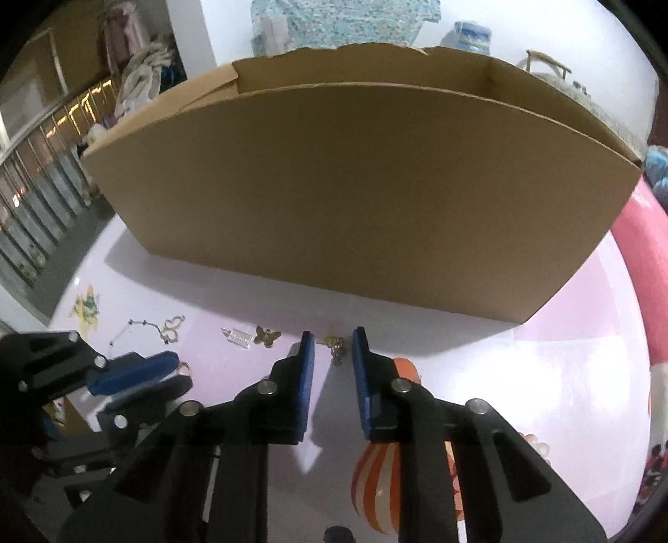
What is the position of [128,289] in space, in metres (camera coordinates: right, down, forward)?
(-0.174, 0.011, 0.170)

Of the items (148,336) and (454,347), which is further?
(148,336)

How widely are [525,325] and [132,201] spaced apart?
0.826 ft

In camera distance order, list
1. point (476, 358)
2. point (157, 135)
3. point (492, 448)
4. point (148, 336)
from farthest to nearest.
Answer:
point (148, 336) → point (476, 358) → point (157, 135) → point (492, 448)

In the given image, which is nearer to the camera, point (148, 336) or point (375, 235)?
point (375, 235)

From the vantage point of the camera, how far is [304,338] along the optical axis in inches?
4.44

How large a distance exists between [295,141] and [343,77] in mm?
218

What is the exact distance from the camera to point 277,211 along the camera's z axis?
99 mm

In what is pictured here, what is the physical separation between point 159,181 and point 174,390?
10.7 cm

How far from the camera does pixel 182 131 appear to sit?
7.1 centimetres

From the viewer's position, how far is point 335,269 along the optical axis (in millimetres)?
126

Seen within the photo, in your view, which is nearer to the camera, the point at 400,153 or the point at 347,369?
the point at 400,153

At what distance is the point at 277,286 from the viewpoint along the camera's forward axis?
154mm

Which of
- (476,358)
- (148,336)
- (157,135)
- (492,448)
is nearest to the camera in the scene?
(492,448)

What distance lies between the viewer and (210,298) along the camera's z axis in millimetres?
156

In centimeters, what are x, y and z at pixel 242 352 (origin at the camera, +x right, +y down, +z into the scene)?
(-4.9, 4.2, 13.2)

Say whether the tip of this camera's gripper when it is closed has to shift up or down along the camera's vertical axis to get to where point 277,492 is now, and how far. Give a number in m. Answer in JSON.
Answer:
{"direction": "down", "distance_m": 0.066}

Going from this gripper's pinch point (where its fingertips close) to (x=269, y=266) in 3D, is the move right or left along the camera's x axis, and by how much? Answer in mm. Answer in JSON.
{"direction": "left", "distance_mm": 36}

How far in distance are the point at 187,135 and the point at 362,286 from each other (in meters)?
0.107

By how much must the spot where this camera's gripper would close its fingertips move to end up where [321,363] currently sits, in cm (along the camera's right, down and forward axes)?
(-0.6, 0.7, -0.4)

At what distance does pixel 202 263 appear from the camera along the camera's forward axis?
0.557 ft

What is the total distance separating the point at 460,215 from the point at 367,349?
6.2 centimetres

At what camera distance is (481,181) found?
0.203 ft

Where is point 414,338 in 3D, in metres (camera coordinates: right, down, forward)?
(0.043, 0.032, 0.126)

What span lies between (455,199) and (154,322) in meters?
0.190

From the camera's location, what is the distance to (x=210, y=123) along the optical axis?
66mm

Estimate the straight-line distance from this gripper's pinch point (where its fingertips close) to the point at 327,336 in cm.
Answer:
0.7
